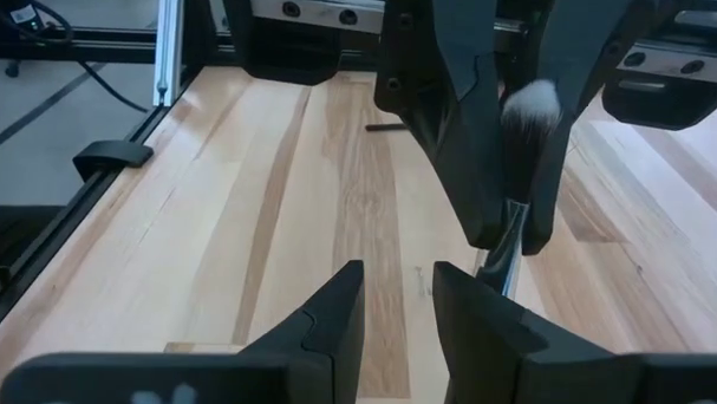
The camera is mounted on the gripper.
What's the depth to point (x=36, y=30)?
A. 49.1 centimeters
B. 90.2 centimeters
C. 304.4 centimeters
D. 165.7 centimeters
A. 49.1 centimeters
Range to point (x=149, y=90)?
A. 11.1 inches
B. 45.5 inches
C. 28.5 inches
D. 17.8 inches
D. 17.8 inches
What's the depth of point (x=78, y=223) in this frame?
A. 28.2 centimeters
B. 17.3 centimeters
A. 28.2 centimeters
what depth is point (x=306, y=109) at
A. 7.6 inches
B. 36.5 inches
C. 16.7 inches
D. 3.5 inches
C. 16.7 inches
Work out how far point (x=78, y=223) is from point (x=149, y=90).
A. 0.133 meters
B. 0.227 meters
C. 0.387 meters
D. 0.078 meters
B. 0.227 meters
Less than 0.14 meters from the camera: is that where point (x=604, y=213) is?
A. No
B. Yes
A. No
